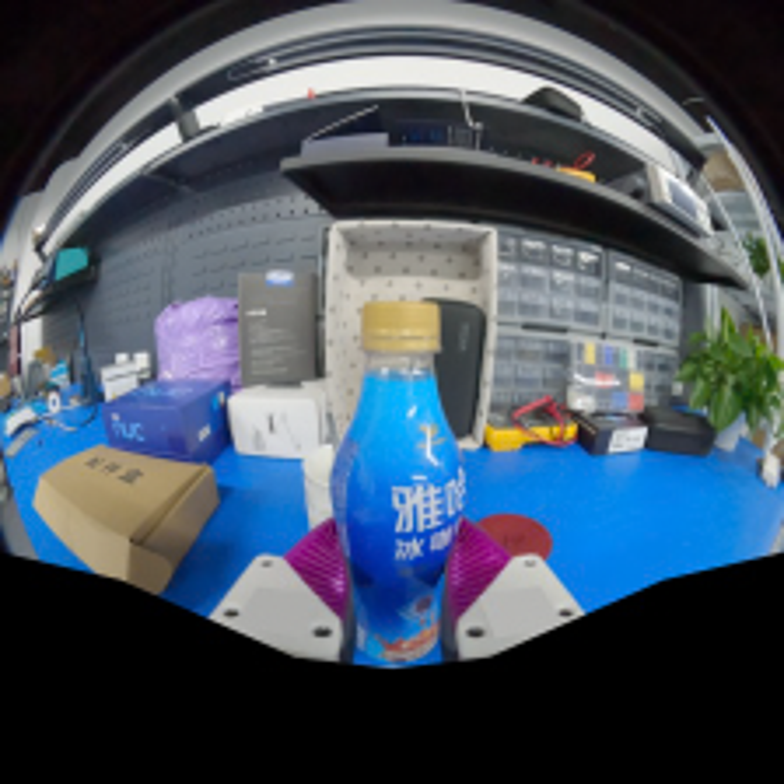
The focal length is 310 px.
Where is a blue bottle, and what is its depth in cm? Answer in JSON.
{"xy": [397, 481], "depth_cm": 9.3}
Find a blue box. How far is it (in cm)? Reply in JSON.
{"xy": [173, 421], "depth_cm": 31.3}
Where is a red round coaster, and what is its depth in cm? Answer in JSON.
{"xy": [519, 533], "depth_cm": 27.6}
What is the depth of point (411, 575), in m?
0.101
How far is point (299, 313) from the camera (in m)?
0.493
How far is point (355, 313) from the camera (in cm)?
51.4
